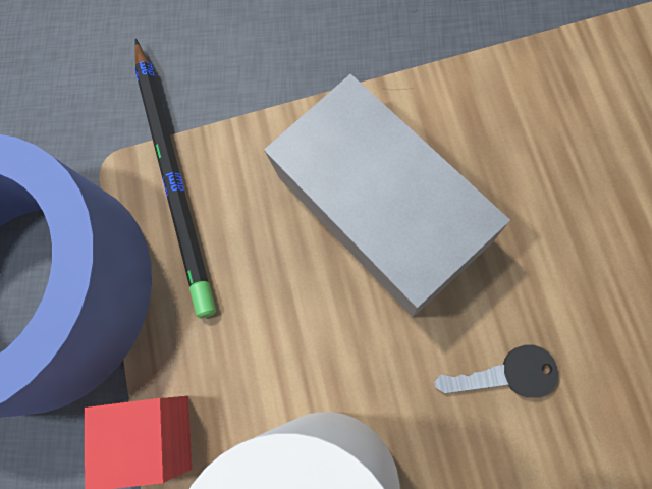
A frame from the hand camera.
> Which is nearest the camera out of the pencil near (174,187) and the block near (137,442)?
the block
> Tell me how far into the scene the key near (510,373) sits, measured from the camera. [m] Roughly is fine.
about 0.20 m
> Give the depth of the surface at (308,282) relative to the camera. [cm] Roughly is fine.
about 22 cm
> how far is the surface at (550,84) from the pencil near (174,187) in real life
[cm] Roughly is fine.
about 17 cm
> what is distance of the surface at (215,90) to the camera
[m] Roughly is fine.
about 0.25 m
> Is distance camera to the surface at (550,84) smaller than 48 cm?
yes
